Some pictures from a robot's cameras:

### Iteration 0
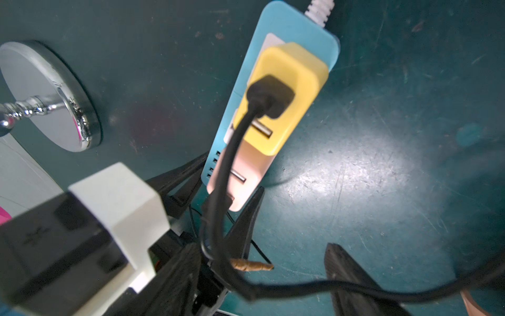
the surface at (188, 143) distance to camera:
20.9 cm

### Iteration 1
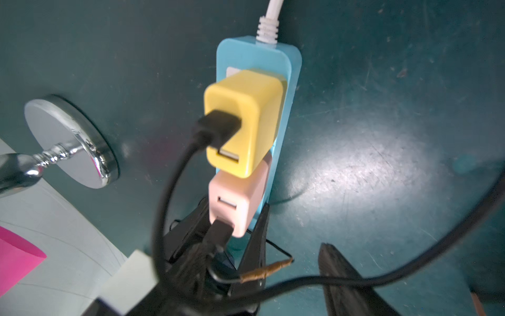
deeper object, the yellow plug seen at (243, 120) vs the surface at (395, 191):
the surface at (395, 191)
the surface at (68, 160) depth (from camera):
28.3 cm

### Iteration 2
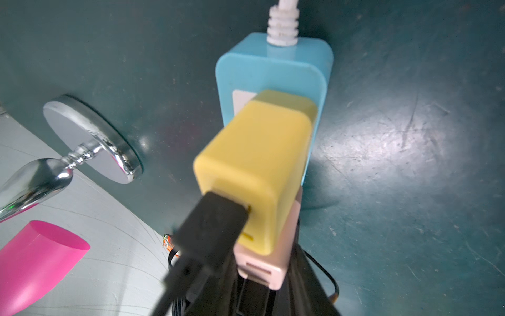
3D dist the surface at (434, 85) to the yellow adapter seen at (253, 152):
9.4 cm
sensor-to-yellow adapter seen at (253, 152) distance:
6.1 cm
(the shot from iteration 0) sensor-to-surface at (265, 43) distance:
10.1 cm

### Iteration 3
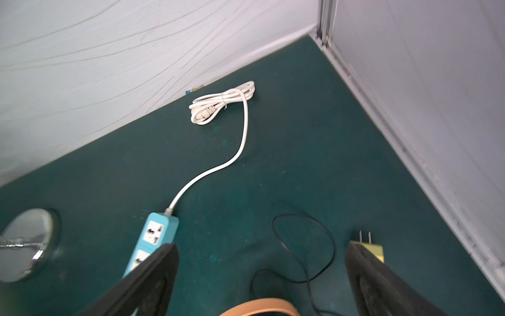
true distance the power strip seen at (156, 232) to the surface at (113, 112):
35.1 cm
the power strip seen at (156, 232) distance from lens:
34.7 cm
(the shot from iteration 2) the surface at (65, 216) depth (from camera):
45.9 cm
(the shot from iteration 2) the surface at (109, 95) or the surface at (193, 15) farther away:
the surface at (109, 95)
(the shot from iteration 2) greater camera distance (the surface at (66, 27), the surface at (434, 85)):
the surface at (66, 27)
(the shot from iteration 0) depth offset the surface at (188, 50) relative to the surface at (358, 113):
2.7 cm
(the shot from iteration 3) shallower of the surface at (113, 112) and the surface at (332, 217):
the surface at (332, 217)
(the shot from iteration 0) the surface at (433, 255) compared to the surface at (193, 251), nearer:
the surface at (193, 251)
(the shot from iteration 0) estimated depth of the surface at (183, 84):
17.6 cm
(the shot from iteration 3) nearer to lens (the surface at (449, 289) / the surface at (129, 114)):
the surface at (449, 289)
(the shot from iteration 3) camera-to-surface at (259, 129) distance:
40.7 cm
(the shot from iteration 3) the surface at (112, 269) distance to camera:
35.9 cm
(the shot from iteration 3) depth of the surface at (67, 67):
36.9 cm
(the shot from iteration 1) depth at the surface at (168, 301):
7.0 cm
